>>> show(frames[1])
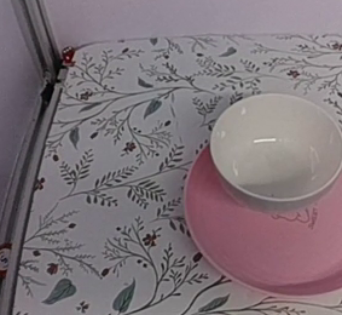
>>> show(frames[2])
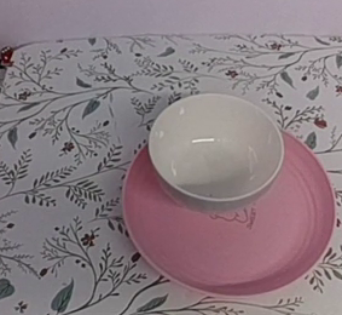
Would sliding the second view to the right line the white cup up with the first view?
yes

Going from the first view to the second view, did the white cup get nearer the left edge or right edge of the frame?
left edge

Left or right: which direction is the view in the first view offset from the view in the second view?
left

